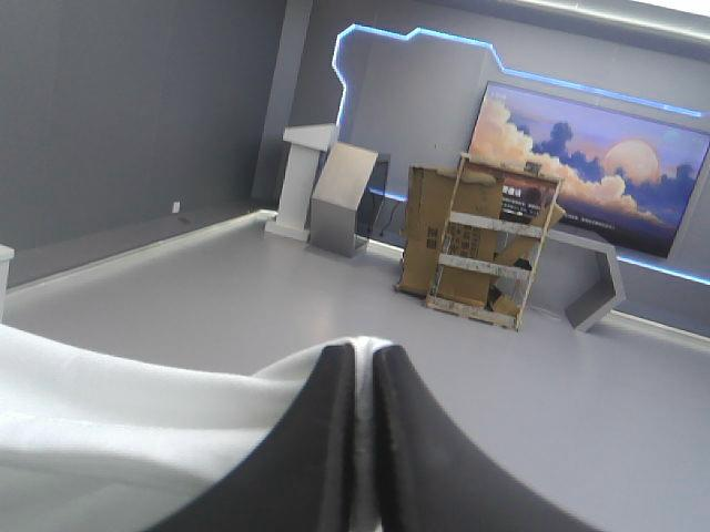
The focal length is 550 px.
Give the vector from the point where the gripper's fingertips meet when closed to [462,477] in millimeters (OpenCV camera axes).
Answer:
(13, -2, -51)

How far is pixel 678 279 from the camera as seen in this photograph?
15.579 ft

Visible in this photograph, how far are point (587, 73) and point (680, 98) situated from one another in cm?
76.2

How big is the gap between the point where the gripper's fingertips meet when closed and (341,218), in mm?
4823

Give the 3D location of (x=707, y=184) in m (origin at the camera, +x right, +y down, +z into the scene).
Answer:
(2.950, -0.466, 4.619)

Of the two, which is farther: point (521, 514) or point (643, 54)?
point (643, 54)

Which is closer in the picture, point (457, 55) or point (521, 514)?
point (521, 514)

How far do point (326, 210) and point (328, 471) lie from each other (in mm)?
4912

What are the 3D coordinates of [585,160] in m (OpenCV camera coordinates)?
(2.007, -0.696, 4.785)

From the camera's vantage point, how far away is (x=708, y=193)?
15.167 feet

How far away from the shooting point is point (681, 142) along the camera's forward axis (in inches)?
181.50

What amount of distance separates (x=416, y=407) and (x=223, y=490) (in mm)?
35

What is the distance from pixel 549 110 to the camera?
4.790 meters

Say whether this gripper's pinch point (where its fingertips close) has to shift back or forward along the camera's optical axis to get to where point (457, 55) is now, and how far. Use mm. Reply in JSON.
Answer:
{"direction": "forward", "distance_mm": 4870}

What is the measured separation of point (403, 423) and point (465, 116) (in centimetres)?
518.5

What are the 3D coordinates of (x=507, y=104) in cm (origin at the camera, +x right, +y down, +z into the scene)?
(136.2, -120.2, 487.4)

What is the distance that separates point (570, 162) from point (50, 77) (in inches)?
157.08

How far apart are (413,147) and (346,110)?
0.769 m

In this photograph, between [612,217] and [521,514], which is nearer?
[521,514]

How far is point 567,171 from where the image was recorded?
190.70 inches

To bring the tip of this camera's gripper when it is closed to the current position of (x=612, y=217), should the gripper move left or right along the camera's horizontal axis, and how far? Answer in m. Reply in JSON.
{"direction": "right", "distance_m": 2.264}

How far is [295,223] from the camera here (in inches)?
210.49

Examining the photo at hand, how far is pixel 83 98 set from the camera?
3.306 meters

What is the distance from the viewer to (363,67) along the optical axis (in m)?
5.294

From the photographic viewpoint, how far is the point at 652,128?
464.2 centimetres
